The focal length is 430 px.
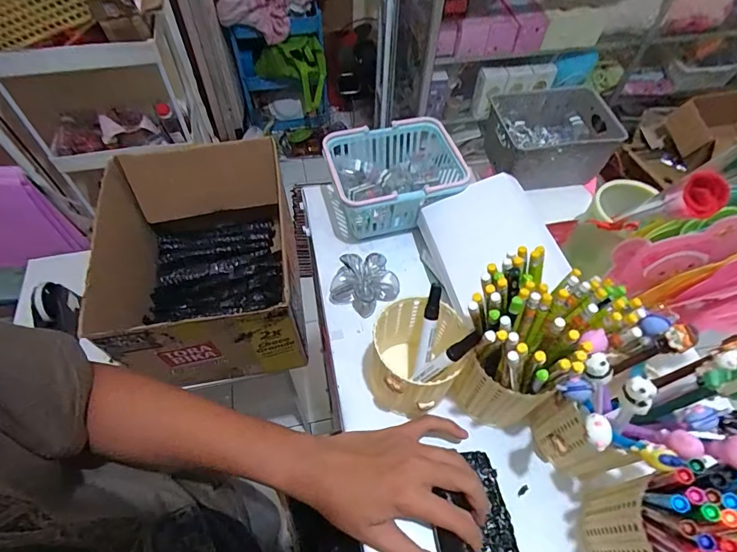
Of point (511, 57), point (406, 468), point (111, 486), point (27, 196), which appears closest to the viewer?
point (406, 468)

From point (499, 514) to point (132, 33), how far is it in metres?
0.969

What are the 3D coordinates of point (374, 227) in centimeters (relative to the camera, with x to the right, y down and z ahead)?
(0.8, -6.0, 53.9)

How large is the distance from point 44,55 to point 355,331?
0.815m

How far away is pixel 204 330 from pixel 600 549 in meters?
0.559

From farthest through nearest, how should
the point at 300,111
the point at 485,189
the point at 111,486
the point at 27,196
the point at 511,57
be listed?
1. the point at 300,111
2. the point at 511,57
3. the point at 27,196
4. the point at 485,189
5. the point at 111,486

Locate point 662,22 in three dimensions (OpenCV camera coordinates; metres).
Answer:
(0.907, -0.781, 1.346)

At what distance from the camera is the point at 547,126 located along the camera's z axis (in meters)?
0.588

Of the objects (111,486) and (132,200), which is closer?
(111,486)

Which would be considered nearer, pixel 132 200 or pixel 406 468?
pixel 406 468

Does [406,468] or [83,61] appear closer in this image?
[406,468]

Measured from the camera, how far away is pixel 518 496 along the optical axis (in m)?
0.391

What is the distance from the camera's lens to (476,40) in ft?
4.131

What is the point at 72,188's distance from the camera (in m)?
1.055

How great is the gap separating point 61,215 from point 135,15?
589 millimetres

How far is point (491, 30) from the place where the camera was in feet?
4.057

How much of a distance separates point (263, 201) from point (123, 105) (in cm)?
43.1

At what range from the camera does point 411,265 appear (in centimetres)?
53.1

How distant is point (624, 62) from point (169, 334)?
5.367 ft

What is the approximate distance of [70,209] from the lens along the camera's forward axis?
1.100 metres

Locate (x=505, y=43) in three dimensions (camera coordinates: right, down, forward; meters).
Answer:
(0.406, -0.686, 1.283)

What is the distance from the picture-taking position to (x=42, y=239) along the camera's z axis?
3.771ft

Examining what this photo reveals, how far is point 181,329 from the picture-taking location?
0.643 m
